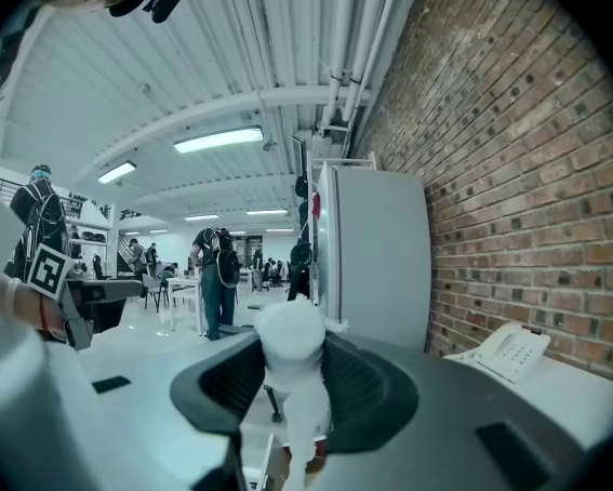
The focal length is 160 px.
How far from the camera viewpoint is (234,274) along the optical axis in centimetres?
190.7

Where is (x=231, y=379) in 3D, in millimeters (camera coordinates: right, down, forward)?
(-34, 63, 58)

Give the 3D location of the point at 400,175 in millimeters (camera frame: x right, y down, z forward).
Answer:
(491, -364, 764)

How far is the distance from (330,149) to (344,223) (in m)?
1.783

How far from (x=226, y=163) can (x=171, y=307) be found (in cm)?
257.2

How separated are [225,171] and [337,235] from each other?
10.121 ft

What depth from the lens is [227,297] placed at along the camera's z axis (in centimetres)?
184.7

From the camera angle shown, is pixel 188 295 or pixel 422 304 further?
pixel 188 295

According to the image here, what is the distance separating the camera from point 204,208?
3.789m

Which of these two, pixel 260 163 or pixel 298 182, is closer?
pixel 298 182

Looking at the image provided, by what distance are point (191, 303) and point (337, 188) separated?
3.990 metres

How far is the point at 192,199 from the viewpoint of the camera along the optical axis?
3.449 metres

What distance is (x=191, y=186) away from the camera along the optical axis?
121.52 inches

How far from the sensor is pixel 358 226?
0.722 meters

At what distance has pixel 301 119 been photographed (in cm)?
185.4

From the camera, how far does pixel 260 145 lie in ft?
7.496

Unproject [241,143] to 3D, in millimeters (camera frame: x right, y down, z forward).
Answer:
(-969, -1592, 2179)

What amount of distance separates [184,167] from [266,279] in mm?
3050

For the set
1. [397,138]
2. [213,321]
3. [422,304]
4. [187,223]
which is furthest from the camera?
[187,223]

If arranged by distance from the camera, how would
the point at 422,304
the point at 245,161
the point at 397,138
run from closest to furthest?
the point at 422,304, the point at 397,138, the point at 245,161

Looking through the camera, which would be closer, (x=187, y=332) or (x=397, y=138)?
(x=397, y=138)

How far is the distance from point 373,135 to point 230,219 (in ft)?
11.679

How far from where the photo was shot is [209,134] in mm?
1497
